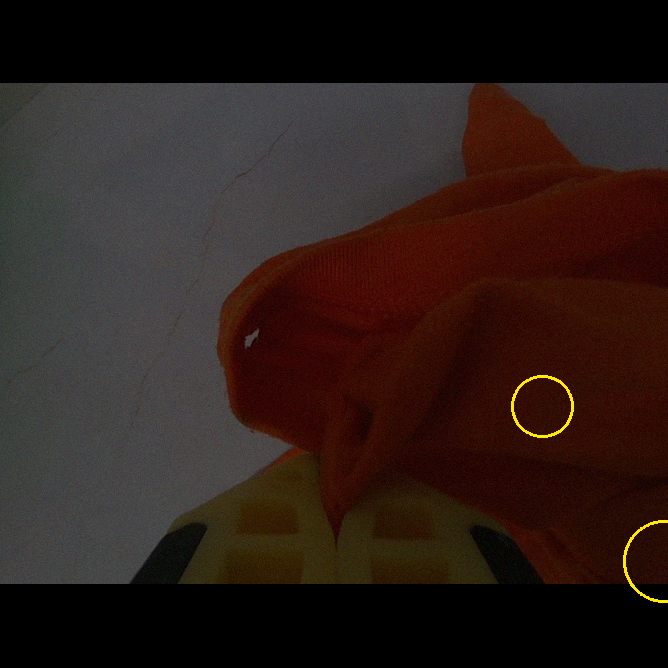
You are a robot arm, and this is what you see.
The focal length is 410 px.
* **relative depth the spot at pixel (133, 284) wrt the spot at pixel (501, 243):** 18.7 cm.
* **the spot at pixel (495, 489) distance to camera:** 9.8 cm.
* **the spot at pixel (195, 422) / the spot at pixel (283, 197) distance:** 13.8 cm.
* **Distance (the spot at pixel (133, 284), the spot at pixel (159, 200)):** 6.2 cm.
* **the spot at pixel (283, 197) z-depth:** 23.5 cm.
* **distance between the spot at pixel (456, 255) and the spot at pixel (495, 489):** 5.7 cm.
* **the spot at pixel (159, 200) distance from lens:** 28.7 cm.
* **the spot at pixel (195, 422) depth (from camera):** 23.1 cm.
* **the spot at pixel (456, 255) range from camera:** 9.3 cm.
